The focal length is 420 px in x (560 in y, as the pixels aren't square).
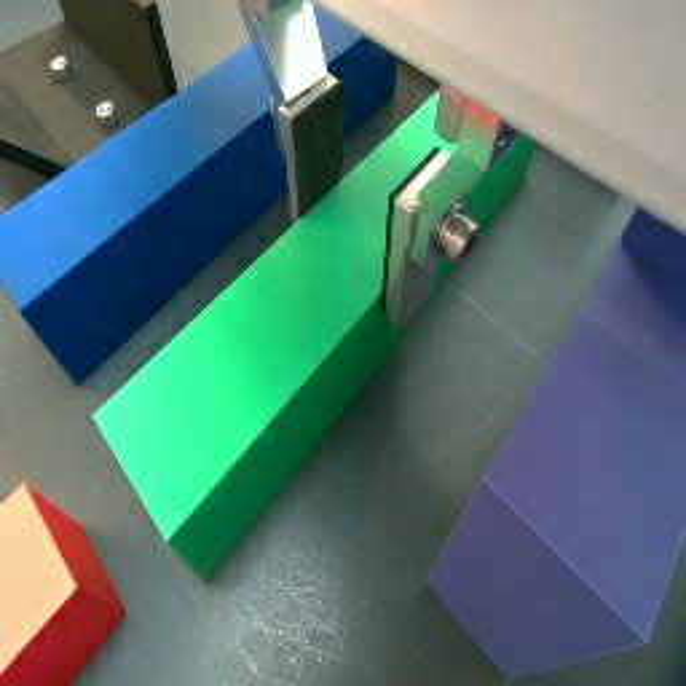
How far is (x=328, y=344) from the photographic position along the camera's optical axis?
0.12 metres

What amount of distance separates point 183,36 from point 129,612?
0.854 ft

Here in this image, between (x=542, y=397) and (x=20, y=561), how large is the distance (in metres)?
0.13

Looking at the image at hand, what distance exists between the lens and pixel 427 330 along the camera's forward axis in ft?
0.56

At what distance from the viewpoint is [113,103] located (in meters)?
0.23

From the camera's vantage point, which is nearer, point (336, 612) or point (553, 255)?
point (336, 612)

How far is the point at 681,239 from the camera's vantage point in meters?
0.09

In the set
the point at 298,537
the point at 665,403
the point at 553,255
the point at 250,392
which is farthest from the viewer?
the point at 553,255

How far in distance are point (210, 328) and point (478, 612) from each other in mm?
100

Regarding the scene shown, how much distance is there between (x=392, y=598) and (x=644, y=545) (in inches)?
2.97

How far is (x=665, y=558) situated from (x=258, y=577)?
105 millimetres

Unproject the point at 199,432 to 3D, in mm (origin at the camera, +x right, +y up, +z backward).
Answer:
(-38, -19, -116)

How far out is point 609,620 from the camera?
0.226 feet

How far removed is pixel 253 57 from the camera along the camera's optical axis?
191mm

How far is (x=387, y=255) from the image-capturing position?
138 mm

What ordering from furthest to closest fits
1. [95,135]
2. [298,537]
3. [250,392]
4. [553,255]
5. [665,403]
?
1. [95,135]
2. [553,255]
3. [298,537]
4. [250,392]
5. [665,403]

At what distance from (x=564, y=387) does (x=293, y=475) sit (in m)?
0.09

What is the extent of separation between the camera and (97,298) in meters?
0.15

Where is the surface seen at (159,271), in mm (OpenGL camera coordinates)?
(-70, 21, -167)

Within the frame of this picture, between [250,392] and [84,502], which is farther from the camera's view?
[84,502]

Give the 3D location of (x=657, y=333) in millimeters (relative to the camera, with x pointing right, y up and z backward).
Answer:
(70, 1, -90)

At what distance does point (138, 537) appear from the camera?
0.14 m

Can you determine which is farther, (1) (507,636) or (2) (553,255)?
(2) (553,255)
